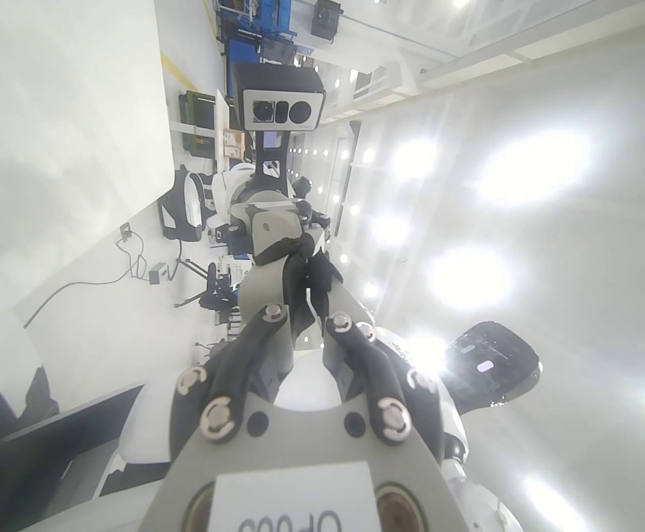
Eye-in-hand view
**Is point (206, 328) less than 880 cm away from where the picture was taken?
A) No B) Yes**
B)

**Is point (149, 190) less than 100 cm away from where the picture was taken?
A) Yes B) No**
A)

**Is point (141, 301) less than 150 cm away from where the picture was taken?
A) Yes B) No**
B)

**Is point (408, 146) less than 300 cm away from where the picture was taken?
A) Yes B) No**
B)

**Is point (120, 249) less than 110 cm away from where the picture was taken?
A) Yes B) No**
B)

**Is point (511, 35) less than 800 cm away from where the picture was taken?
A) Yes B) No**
A)

